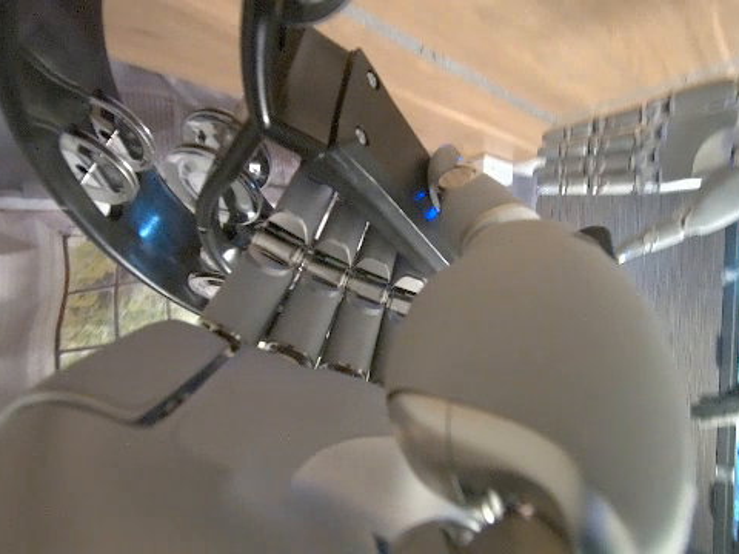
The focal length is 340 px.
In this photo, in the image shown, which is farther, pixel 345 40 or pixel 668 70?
pixel 668 70

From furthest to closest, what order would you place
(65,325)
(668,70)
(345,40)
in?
(668,70) > (345,40) > (65,325)

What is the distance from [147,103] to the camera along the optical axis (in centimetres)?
47.7

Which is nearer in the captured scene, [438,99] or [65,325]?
[65,325]

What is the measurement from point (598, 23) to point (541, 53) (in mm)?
74

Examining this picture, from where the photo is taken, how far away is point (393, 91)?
61.5 cm

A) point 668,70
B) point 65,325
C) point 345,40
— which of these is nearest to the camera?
point 65,325

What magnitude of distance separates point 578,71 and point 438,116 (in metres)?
0.259

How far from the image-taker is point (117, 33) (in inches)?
16.98

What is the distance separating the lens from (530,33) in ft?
1.537

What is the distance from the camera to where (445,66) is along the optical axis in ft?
1.777

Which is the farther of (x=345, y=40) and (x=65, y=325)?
(x=345, y=40)

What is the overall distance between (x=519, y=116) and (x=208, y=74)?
0.621 meters

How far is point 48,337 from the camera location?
383 mm

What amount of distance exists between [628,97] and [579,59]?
0.240 meters

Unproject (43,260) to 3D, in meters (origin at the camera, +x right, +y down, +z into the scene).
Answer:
(-0.388, -0.017, 0.409)

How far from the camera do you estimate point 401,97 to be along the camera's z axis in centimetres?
64.1

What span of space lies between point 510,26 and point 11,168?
629mm

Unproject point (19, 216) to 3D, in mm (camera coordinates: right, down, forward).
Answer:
(-410, -65, 403)

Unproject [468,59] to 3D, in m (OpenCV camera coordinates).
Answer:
(0.149, -0.302, 0.523)

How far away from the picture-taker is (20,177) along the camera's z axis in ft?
1.327

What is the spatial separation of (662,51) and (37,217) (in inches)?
34.80

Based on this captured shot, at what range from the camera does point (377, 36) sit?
0.462 metres
